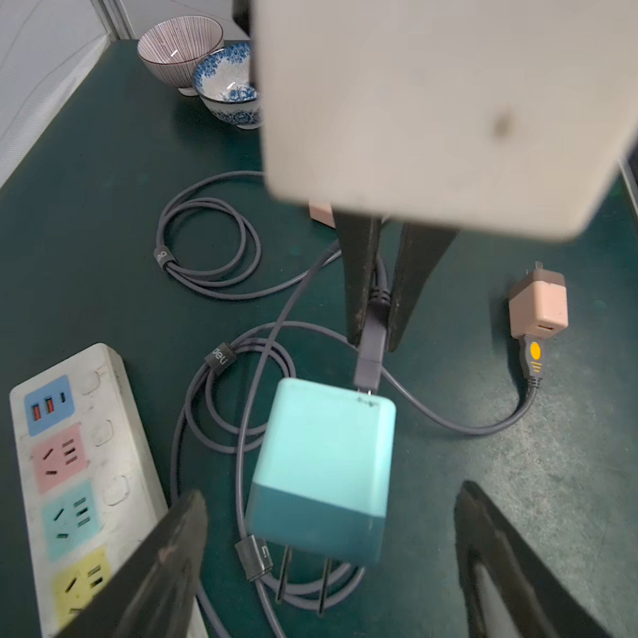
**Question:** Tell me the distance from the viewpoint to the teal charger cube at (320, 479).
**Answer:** Looks like 10.3 centimeters.

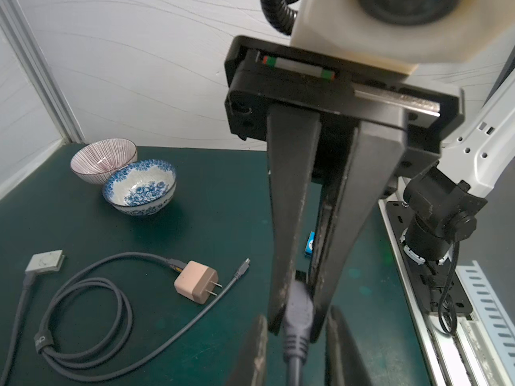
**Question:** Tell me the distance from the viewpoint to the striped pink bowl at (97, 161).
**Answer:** Looks like 53.8 centimeters.

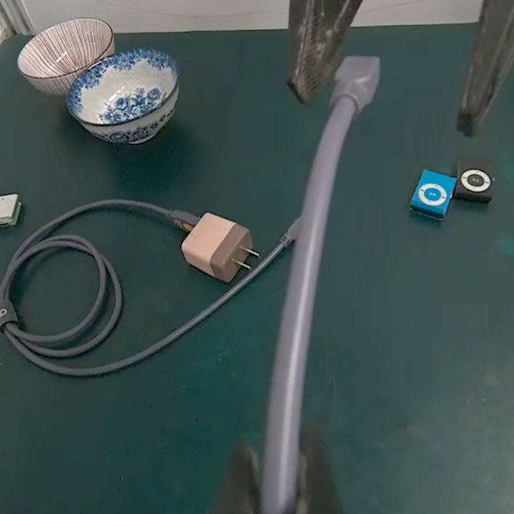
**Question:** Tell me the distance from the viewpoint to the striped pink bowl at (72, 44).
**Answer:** Looks like 62.3 centimeters.

